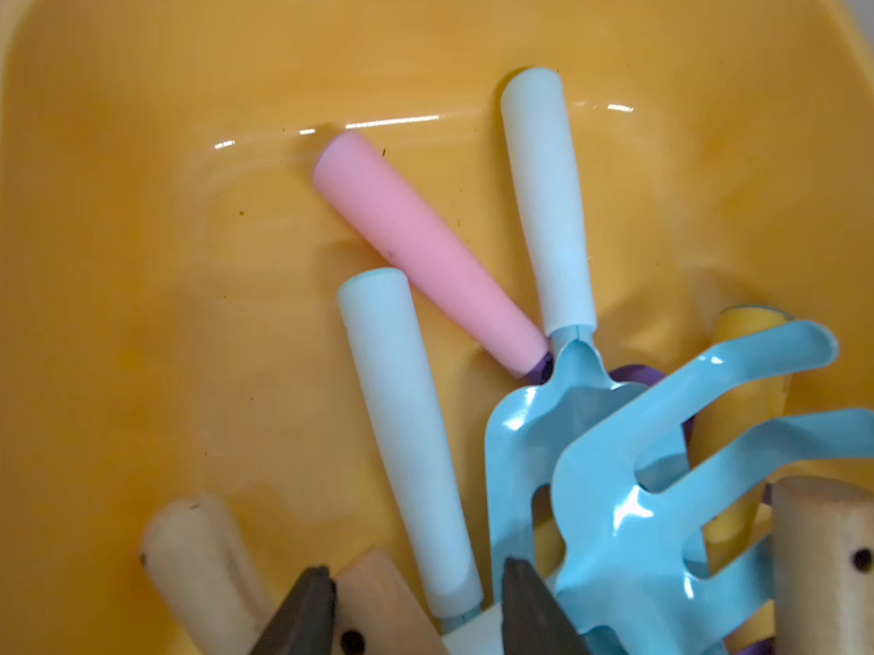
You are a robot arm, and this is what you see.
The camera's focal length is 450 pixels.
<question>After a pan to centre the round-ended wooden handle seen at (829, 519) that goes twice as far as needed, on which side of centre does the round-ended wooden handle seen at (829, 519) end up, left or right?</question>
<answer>Left.</answer>
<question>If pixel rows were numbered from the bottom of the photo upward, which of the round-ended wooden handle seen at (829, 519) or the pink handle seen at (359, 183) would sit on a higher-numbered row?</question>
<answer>The pink handle.</answer>
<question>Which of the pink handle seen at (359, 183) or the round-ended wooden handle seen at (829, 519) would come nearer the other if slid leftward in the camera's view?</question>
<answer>The round-ended wooden handle.</answer>
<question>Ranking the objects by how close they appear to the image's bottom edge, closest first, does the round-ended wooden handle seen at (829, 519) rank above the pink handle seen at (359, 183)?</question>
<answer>Yes.</answer>
